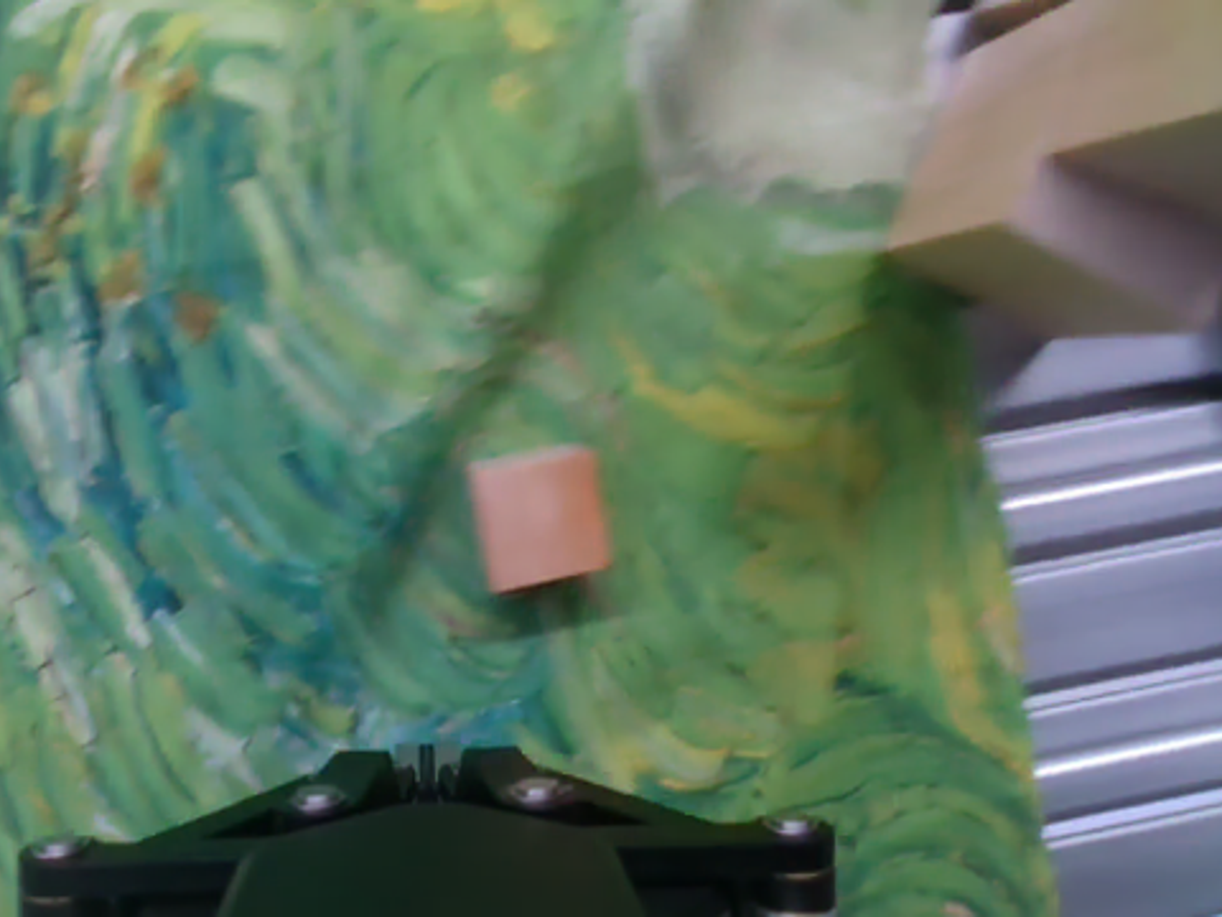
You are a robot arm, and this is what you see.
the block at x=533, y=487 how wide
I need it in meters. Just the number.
0.033
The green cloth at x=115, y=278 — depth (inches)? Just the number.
12.1
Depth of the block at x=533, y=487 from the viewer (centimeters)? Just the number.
29.3
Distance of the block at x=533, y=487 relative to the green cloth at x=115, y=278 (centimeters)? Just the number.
12.5
